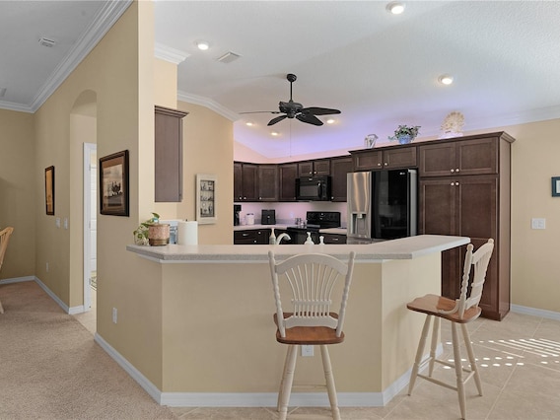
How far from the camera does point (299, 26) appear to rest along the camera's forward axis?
3063mm

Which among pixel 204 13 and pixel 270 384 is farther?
pixel 204 13

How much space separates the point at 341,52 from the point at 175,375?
316cm

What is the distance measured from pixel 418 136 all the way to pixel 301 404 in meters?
4.36

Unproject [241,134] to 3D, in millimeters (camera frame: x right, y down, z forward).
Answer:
(-776, -1503, 7120)

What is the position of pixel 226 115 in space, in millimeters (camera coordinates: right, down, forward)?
(-835, -1464, 5558)

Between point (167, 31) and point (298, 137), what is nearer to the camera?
point (167, 31)

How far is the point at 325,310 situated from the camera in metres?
1.95

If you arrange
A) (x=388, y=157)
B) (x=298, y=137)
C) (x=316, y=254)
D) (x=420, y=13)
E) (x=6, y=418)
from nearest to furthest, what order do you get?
(x=316, y=254)
(x=6, y=418)
(x=420, y=13)
(x=388, y=157)
(x=298, y=137)

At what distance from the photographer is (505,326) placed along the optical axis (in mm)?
3966

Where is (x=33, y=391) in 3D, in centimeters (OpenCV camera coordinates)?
(-175, 129, 255)

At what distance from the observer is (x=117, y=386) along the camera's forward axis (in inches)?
102

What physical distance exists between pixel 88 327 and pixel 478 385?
12.0ft

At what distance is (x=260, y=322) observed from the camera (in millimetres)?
2345

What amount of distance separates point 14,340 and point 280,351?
2.80m

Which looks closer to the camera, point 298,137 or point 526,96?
point 526,96

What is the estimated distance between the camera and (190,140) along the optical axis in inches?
199

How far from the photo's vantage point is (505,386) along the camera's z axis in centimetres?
263

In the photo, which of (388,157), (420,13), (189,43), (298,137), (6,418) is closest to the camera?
(6,418)

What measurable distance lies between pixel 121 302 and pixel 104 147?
137cm

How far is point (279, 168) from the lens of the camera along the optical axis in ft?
24.2

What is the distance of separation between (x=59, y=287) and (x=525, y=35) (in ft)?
18.6

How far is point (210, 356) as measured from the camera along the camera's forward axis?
92.9 inches
